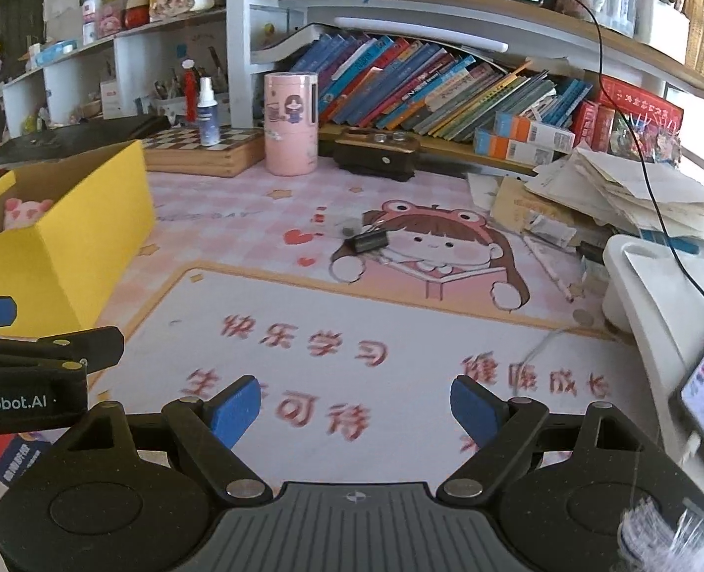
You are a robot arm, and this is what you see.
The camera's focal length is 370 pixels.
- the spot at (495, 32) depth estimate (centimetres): 55.9
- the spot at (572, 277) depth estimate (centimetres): 37.3
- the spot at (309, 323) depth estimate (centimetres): 30.0
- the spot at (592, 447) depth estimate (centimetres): 6.0
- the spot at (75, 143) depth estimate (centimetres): 66.8
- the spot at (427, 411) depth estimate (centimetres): 23.8
